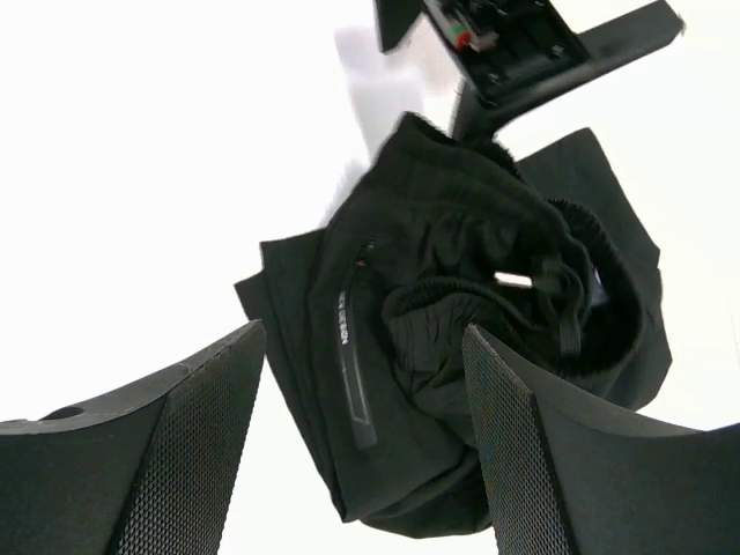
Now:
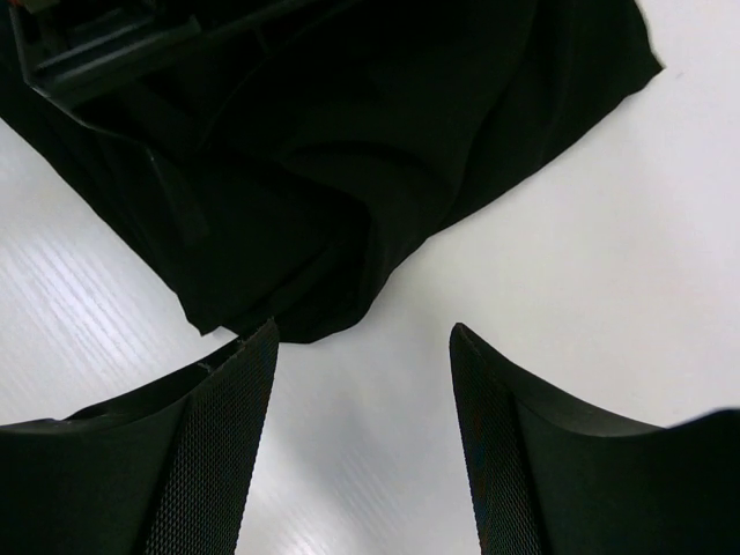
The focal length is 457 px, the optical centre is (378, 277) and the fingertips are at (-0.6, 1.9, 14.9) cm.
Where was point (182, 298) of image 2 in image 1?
[332, 490]
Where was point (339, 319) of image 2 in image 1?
[453, 524]
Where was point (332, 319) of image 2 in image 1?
[447, 522]
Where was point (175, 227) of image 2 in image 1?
[353, 434]
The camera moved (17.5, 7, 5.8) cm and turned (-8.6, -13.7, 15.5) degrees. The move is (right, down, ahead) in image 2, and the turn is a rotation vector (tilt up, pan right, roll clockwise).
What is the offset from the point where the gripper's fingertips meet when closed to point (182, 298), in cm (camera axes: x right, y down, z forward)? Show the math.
Match in image 1: (332, 490)
Lens distortion: small
Corrected for the turn = (332, 490) rotated by (8.6, 13.7, -15.5) degrees = (488, 405)
Shift in x = 488 - 182 = 306 px
Pixels from centre = 488 - 378 = 110 px
Depth = (focal length · move right - pixels from centre · move ahead) / shift = (457 · 17.5 - 110 · 5.8) / 306 = (7997.5 - 638) / 306 = 7359.5 / 306 = 24.1 cm
Right of the camera = (x - centre x) · depth / focal length = (182 - 378) · 24.1 / 457 = -10.3 cm
Down from the camera = (y - centre y) · depth / focal length = (298 - 277) · 24.1 / 457 = 1.1 cm
From the fingertips = (right, down, depth) - fingertips = (-10.3, 1.1, 24.1) - (-0.6, 1.9, 14.9) = (-9.7, -0.8, 9.2) cm
Is that point where the fingertips would close? no
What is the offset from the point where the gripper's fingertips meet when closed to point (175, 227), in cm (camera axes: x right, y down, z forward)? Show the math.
Match in image 1: (353, 434)
Lens distortion: small
Corrected for the turn = (353, 434) rotated by (8.6, 13.7, -15.5) degrees = (495, 350)
Shift in x = 495 - 175 = 320 px
Pixels from centre = 495 - 378 = 117 px
Depth = (focal length · move right - pixels from centre · move ahead) / shift = (457 · 17.5 - 117 · 5.8) / 320 = (7997.5 - 678.6) / 320 = 7318.9 / 320 = 22.9 cm
Right of the camera = (x - centre x) · depth / focal length = (175 - 378) · 22.9 / 457 = -10.2 cm
Down from the camera = (y - centre y) · depth / focal length = (227 - 277) · 22.9 / 457 = -2.5 cm
From the fingertips = (right, down, depth) - fingertips = (-10.2, -2.5, 22.9) - (-0.6, 1.9, 14.9) = (-9.6, -4.4, 8.0) cm
Is that point where the fingertips would close? no
